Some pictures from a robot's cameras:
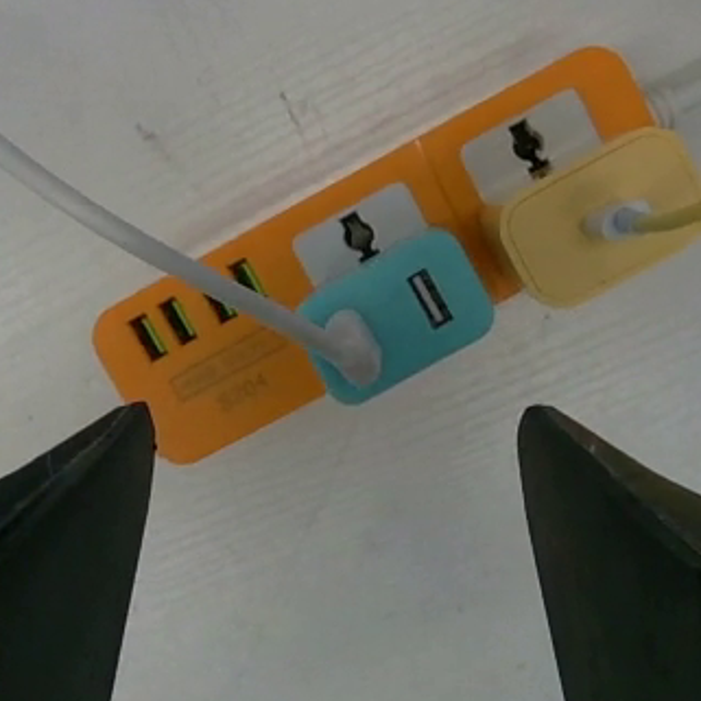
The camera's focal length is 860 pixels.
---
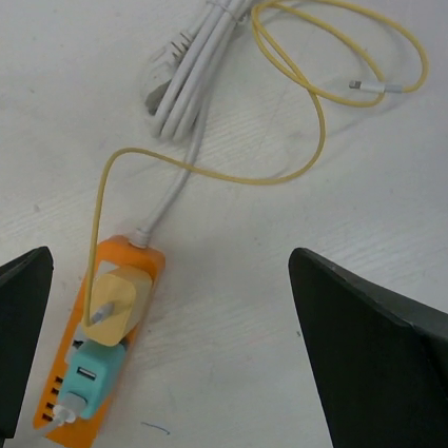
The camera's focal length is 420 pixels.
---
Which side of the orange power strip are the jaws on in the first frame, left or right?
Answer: right
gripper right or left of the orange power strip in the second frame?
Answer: right
